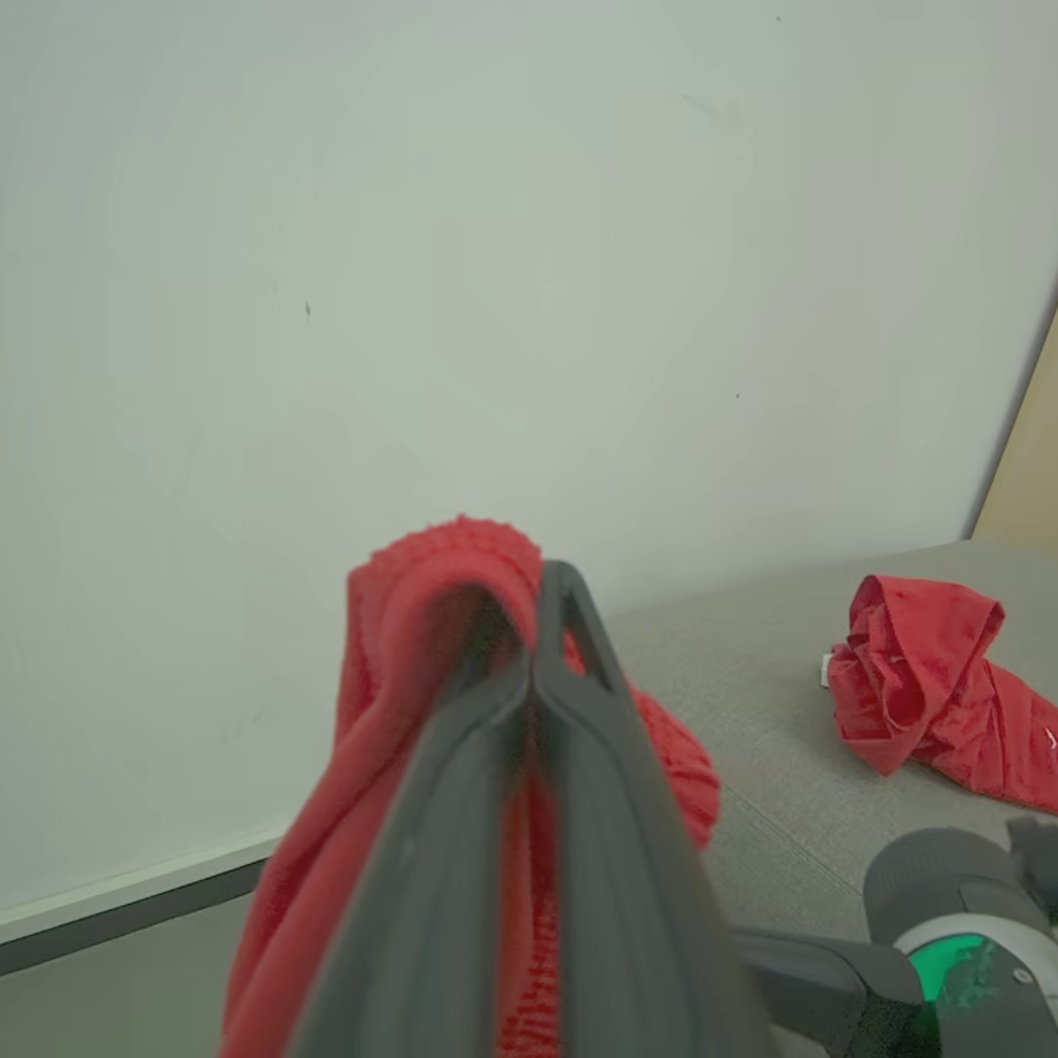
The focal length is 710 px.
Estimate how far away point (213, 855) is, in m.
0.708
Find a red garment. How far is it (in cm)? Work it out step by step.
Position in the image: (932, 703)
Edges: (942, 773), (983, 597)
Size in the image = sqrt((983 - 942)^2 + (773 - 597)^2) = 181 px
Physical size ≈ 13.4 cm
Distance = focal length * physical size / size in the image = 710 * 13.4 / 181 = 52.6 cm
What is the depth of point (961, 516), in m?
1.432
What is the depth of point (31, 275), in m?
0.464
